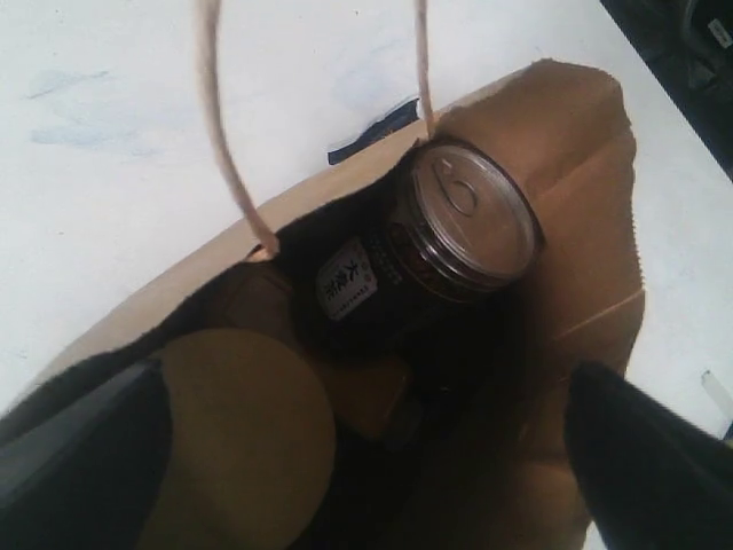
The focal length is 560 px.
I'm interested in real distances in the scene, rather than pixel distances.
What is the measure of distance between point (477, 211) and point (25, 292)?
28.8 centimetres

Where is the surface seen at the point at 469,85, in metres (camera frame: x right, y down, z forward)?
(0.097, -0.153, 0.528)

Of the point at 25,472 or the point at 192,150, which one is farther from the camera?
the point at 192,150

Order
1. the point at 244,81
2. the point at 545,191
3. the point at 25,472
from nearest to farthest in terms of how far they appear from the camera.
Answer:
the point at 25,472 → the point at 545,191 → the point at 244,81

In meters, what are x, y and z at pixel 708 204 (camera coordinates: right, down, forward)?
(0.370, -0.049, 0.614)

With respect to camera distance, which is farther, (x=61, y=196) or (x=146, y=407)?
(x=61, y=196)

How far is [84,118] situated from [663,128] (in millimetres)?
568

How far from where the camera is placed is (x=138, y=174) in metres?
0.396

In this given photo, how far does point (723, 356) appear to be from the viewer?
1.833 ft

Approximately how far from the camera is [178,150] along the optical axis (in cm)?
41.0

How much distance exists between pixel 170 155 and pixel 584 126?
0.290 m

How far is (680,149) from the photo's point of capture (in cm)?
62.2

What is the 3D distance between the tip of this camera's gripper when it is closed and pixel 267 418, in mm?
134

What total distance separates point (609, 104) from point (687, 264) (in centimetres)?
42.2

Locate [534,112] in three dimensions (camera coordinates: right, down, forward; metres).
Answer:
(0.070, -0.056, 0.233)

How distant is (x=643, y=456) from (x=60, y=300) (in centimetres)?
35.7

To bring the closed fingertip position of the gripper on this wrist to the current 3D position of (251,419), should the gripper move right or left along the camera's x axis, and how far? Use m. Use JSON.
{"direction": "left", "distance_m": 0.049}

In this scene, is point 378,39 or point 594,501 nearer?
point 594,501

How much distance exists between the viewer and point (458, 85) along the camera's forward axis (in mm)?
523

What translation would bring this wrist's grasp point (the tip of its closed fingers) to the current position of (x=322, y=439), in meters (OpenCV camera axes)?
(-0.020, 0.051, 0.127)

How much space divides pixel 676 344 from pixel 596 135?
15.72 inches

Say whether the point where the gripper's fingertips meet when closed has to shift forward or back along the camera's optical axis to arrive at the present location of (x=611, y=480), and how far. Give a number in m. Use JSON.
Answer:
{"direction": "back", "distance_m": 0.019}

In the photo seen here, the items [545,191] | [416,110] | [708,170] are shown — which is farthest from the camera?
[708,170]

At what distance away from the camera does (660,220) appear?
582 mm

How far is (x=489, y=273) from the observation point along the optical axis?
233 mm

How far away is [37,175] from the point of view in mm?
376

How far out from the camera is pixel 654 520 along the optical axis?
87 millimetres
